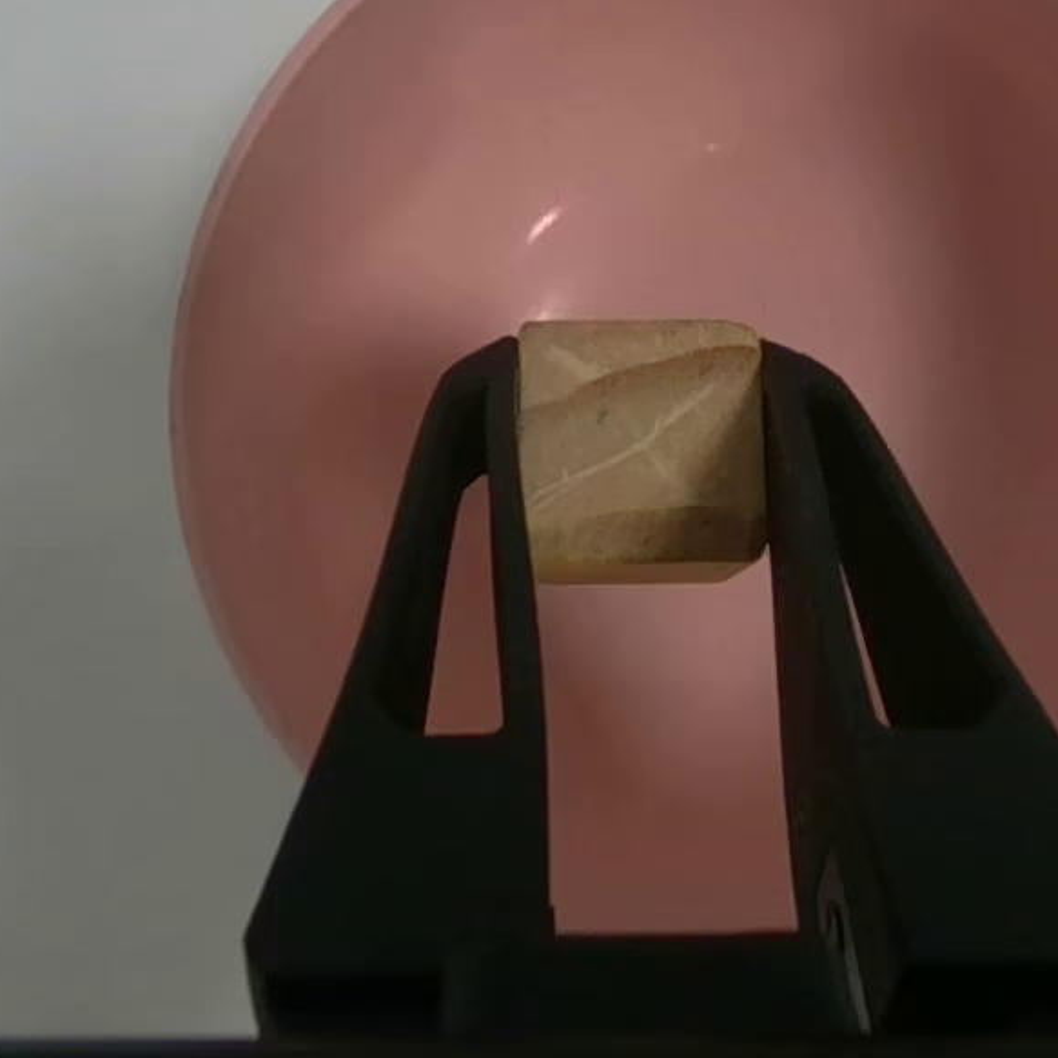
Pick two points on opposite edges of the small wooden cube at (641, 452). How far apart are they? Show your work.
Real size ≈ 2.6 cm
Edges: (639, 322), (643, 580)
Size in the image = √((643 - 639)² + (580 - 322)²) = 258 px
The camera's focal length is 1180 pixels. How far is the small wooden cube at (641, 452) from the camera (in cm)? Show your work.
Depth = focal length · real size / size in the image = 1180 · 2.6 / 258 = 11.9 cm
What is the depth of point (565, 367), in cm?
11.8
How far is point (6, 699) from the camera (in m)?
0.25
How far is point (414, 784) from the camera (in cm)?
7.8
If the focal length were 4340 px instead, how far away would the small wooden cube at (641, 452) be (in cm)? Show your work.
Depth = focal length · real size / size in the image = 4340 · 2.6 / 258 = 43.7 cm
